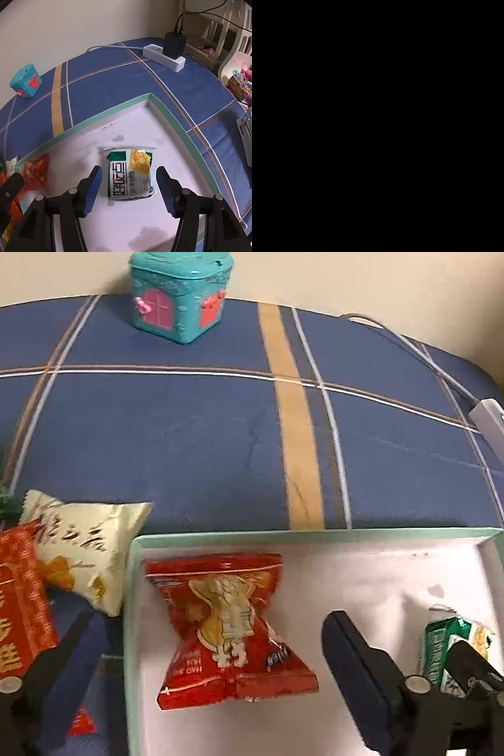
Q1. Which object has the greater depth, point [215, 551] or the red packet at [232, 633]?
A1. point [215, 551]

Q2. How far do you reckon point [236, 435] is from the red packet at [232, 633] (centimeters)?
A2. 15.6

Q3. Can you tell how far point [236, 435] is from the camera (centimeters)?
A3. 25.1

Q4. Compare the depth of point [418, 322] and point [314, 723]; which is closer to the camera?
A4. point [314, 723]

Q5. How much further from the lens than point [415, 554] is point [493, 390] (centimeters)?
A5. 20.2

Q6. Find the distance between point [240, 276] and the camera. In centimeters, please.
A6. 34.4

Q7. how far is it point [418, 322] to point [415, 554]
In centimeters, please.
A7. 36.3

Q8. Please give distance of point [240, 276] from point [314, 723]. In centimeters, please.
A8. 43.5

